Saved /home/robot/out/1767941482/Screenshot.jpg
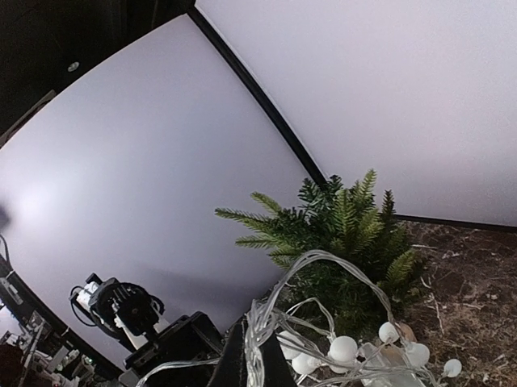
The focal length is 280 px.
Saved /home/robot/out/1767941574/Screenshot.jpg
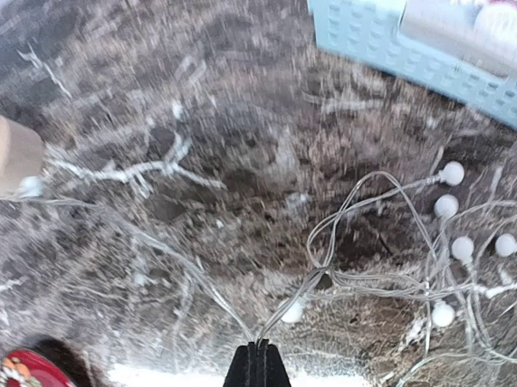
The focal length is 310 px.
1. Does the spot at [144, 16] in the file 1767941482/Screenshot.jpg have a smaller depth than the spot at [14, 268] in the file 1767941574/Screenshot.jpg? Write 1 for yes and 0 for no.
0
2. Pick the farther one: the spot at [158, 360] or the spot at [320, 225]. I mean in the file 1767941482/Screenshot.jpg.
The spot at [320, 225].
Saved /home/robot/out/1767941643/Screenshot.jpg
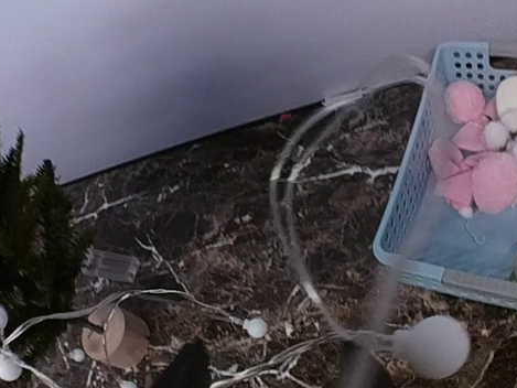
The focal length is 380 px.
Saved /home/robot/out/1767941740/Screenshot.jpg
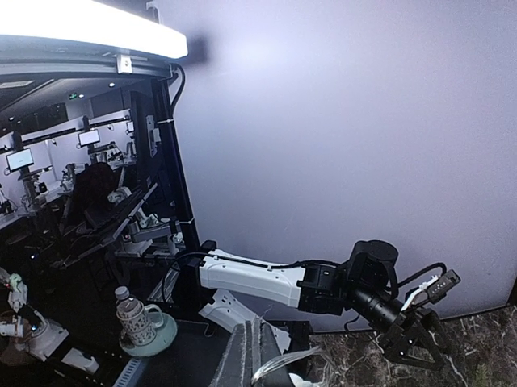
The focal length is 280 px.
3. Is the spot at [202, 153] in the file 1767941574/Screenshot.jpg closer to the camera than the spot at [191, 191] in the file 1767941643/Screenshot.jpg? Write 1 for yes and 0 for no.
1
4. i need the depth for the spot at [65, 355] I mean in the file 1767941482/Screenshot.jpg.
0.713 metres.
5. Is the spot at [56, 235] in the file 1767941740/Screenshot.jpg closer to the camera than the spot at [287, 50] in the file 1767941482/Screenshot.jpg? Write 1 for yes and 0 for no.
0
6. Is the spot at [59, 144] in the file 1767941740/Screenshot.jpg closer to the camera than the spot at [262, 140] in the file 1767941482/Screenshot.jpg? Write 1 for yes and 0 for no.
0
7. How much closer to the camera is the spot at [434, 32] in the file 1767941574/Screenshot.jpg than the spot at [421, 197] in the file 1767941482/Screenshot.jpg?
0.534 metres.
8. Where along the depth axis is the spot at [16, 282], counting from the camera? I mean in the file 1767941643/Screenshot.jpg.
0.270 metres.
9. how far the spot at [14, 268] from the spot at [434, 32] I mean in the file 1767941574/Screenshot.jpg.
0.397 metres.
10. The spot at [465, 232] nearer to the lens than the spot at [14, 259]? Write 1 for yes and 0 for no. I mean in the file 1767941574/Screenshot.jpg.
1
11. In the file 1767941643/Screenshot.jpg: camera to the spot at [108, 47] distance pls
0.519 metres.
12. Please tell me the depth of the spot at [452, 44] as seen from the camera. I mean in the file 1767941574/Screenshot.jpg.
0.134 metres.
